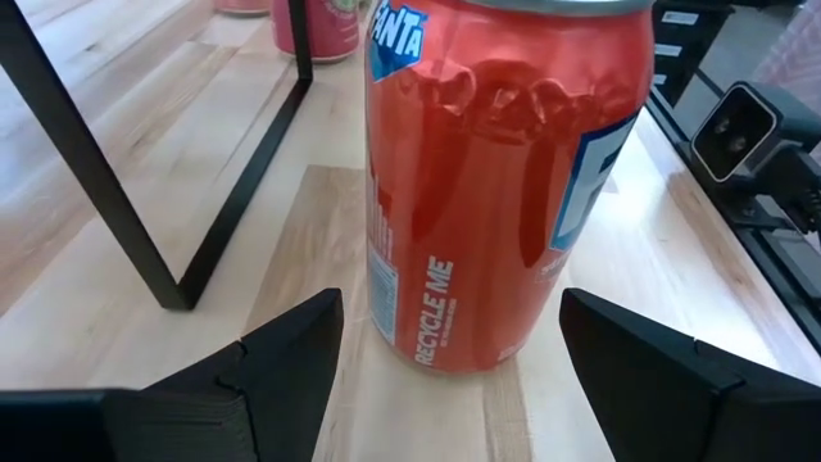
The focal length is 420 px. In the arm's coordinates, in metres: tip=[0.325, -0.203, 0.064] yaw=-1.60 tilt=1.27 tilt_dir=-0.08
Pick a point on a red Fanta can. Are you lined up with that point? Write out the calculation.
Red Fanta can: pixel (499, 180)
Spot straight below the gripper: (451, 306)
Offset right in the picture: about 0.002 m
Offset up in the picture: about 0.001 m
Picture right, in the arm's axes = (cos(yaw), sin(yaw)) = (cos(-1.60), sin(-1.60)) = (-0.029, -1.000)
Picture up, in the arm's axes = (-sin(yaw), cos(yaw)) = (1.000, -0.029)
Move = offset right * picture right + offset up * picture up = 0.002 * (-0.029, -1.000) + 0.001 * (1.000, -0.029) = (0.001, -0.002) m
New position = tip + move = (0.325, -0.203) + (0.001, -0.002) = (0.326, -0.205) m
Length of the move = sqrt(0.001^2 + (-0.002)^2) = 0.002 m
Lined up (within 0.02 m)? 0.002 < 0.02, so yes
